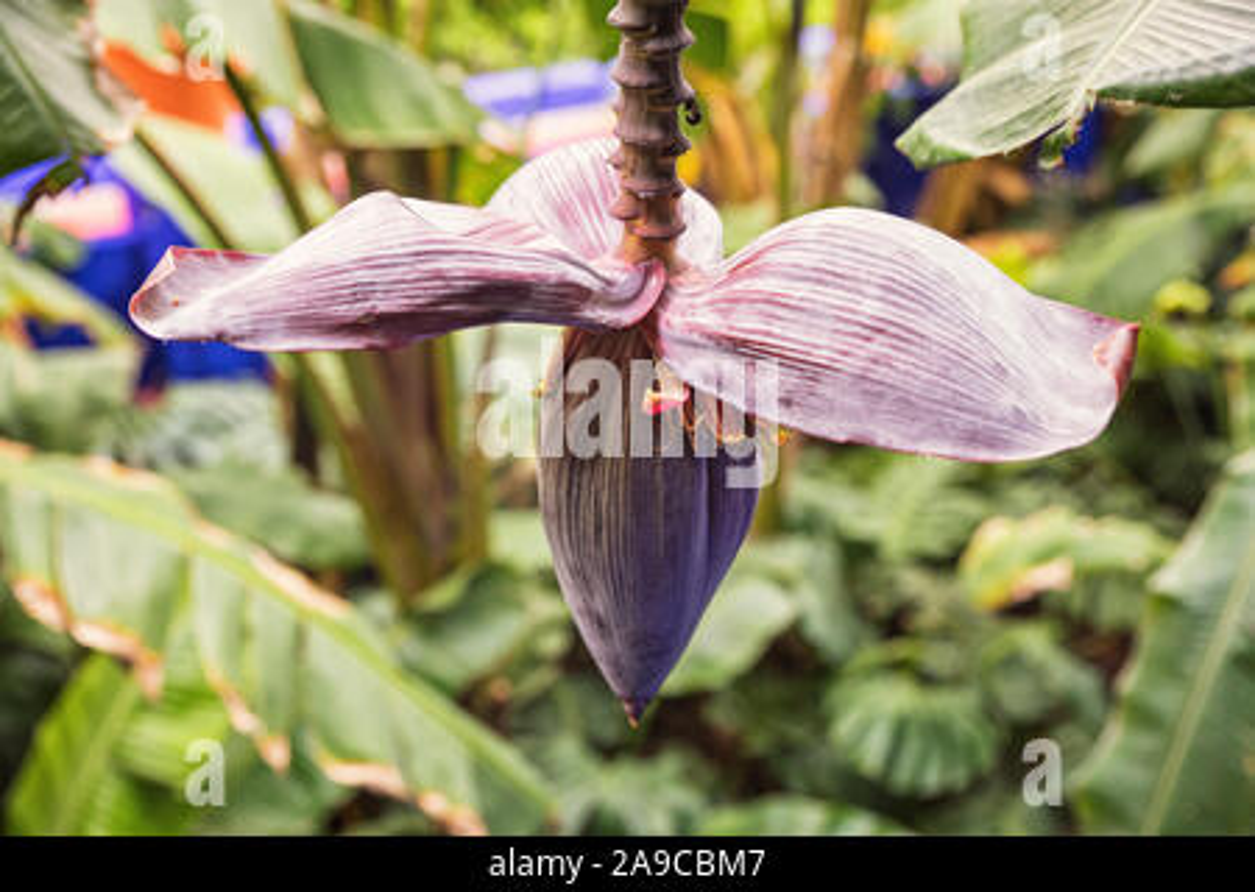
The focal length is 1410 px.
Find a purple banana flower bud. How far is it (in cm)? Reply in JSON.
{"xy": [709, 324], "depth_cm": 57.0}
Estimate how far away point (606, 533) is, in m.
0.614
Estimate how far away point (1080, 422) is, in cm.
55.5
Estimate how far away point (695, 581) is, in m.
0.626
